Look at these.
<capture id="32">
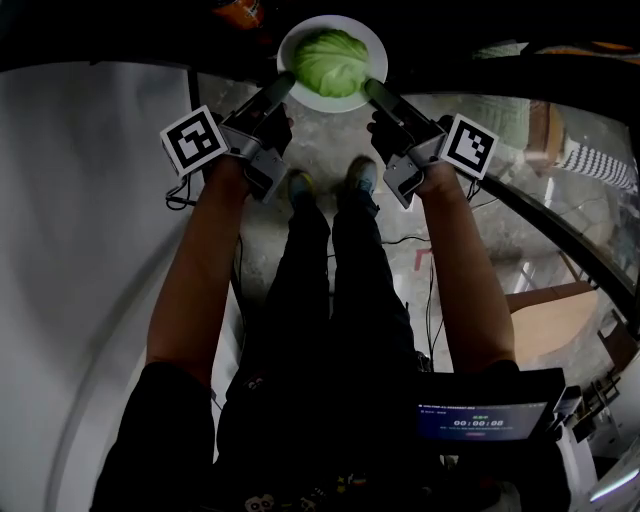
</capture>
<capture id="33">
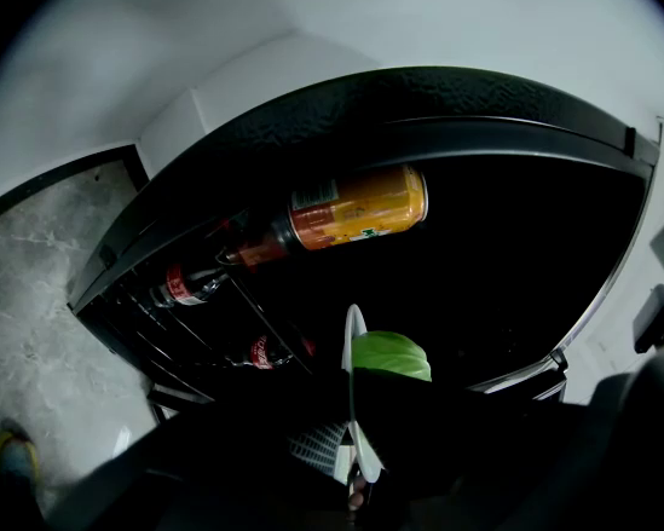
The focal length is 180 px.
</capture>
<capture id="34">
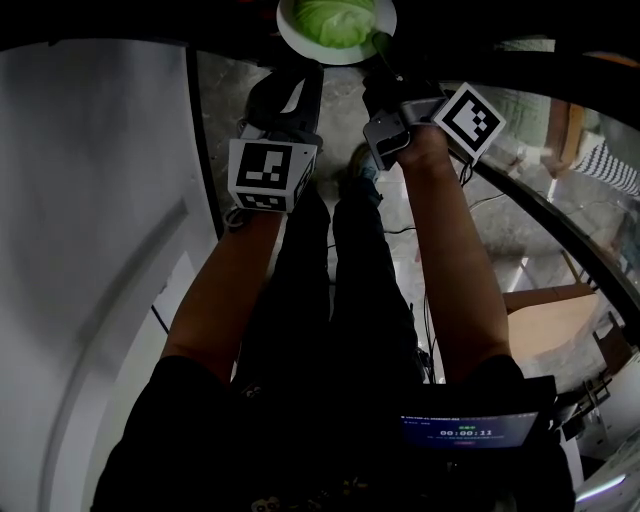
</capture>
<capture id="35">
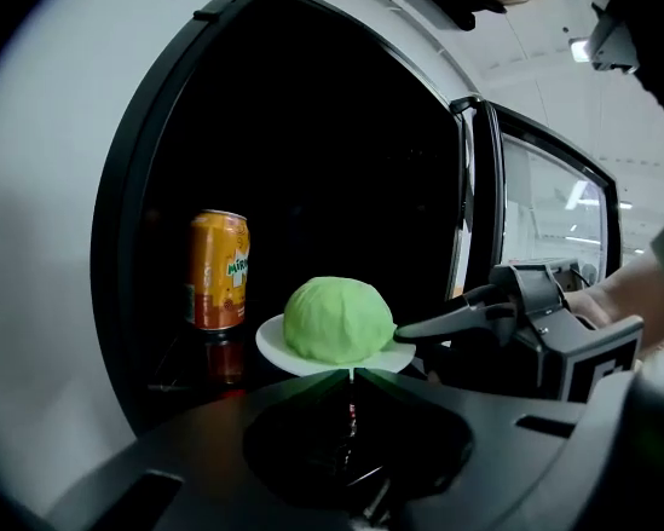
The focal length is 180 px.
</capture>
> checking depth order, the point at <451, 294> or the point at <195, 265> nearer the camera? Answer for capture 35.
the point at <195, 265>
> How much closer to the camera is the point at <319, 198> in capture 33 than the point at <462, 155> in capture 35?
13.3cm
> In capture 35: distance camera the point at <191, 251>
16.4cm
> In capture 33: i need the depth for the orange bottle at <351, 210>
12.3cm
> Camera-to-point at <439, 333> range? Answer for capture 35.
12.8cm
